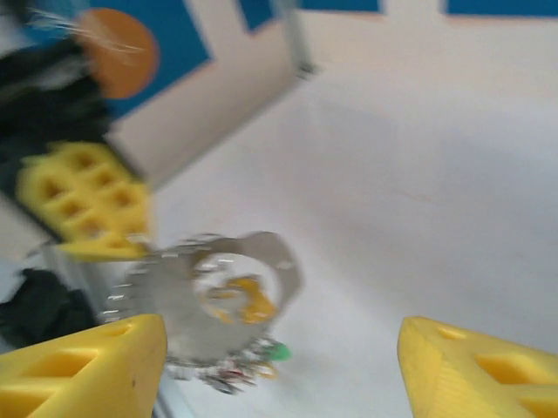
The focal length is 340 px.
### Tell which is farther away: the spot at pixel (12, 233) or the spot at pixel (24, 140).
The spot at pixel (12, 233)

### Which is further off, the spot at pixel (348, 337) or the spot at pixel (41, 148)?
The spot at pixel (348, 337)

### distance from camera to the spot at pixel (85, 129)?
15.8 centimeters

### How do the spot at pixel (450, 404) and the spot at pixel (77, 302) compare, which is closer to the camera?
The spot at pixel (450, 404)

